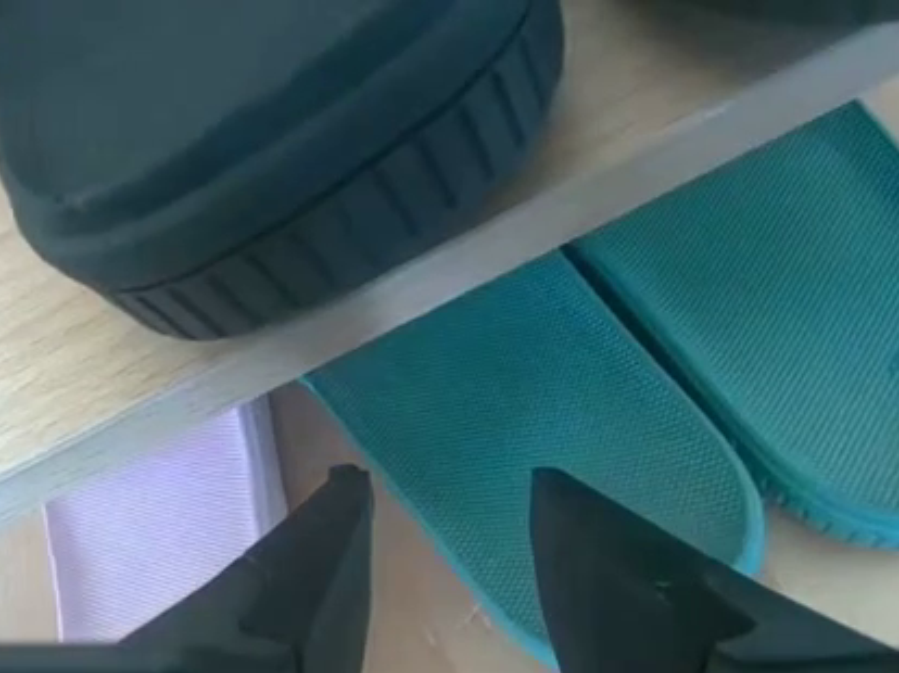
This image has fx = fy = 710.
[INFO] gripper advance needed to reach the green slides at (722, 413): 3.4 inches
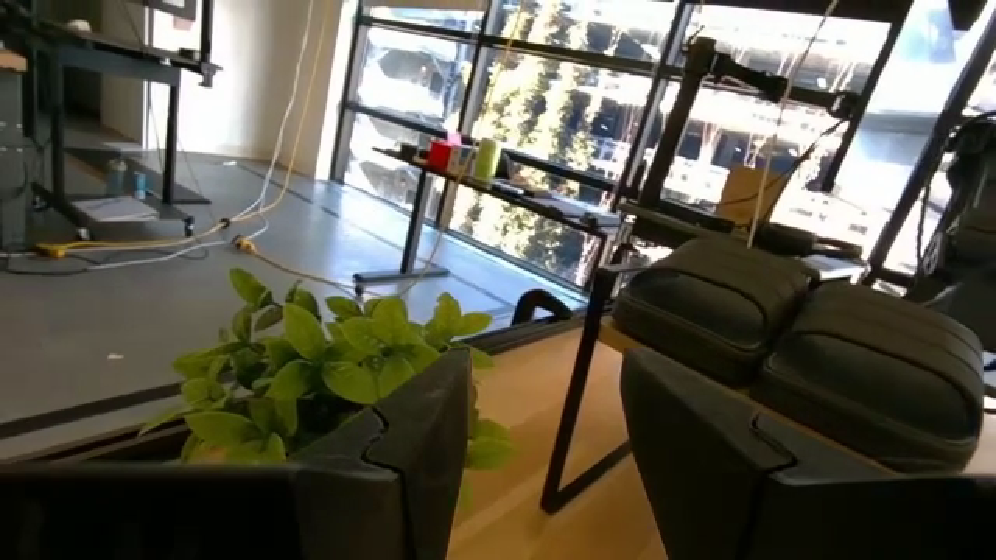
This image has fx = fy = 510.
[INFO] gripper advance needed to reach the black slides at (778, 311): 6.6 inches
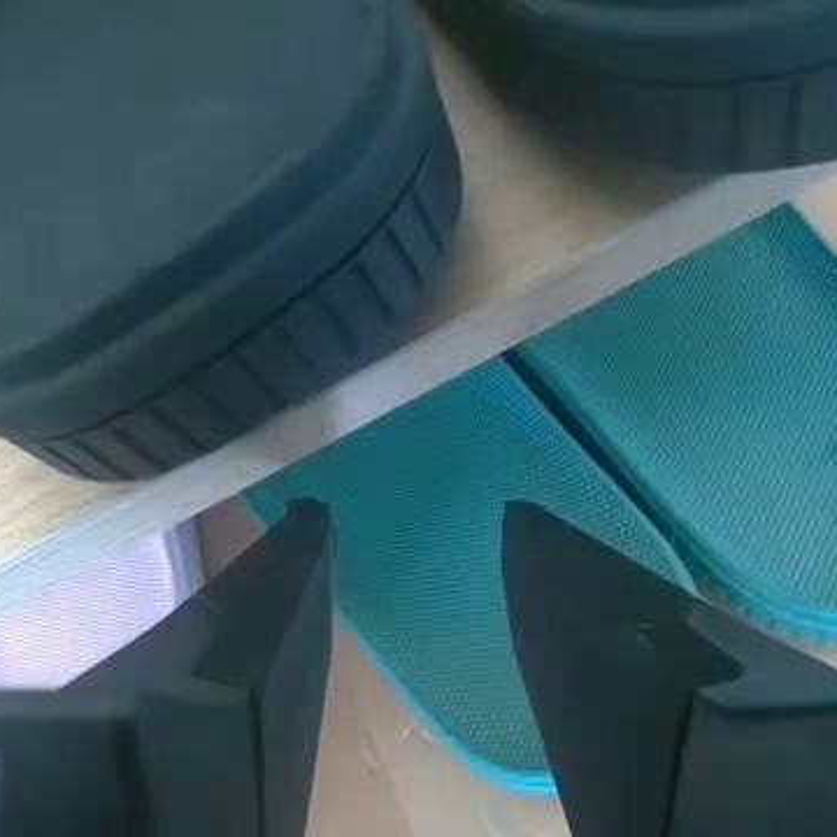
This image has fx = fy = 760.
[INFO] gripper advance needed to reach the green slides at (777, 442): 3.6 inches
